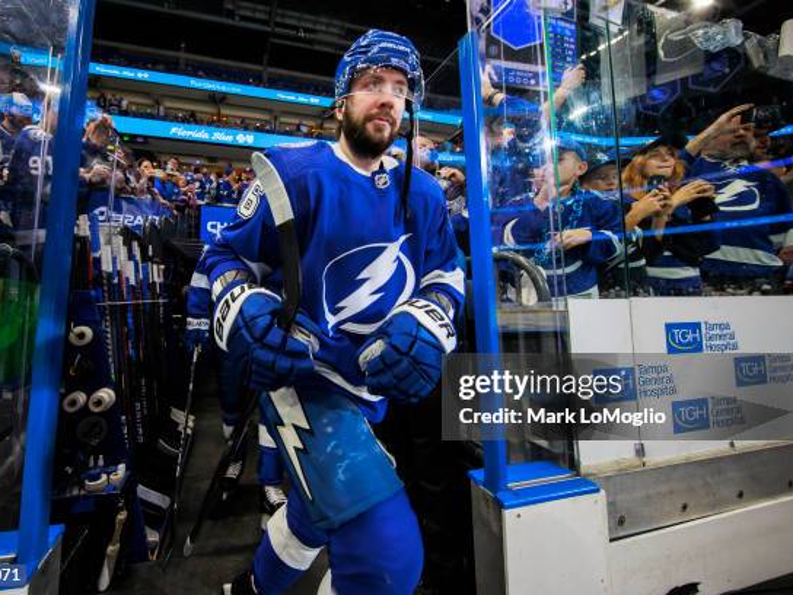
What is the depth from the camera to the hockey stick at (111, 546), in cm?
147.1
